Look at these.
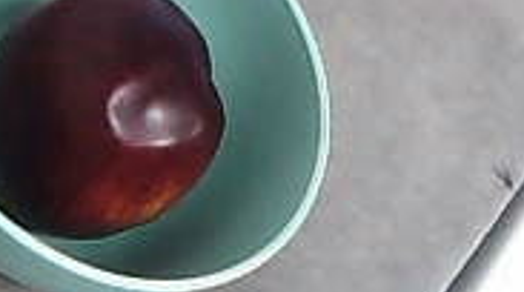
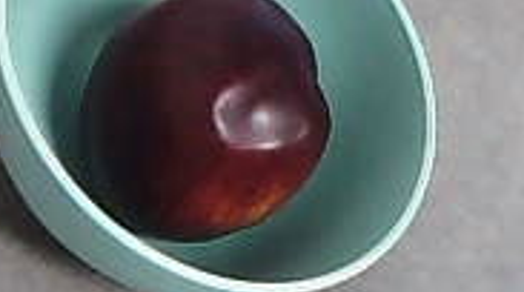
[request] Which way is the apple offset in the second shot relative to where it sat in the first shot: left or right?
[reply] Right.
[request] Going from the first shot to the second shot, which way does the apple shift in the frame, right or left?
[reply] Right.
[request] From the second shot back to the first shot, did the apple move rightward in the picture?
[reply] No.
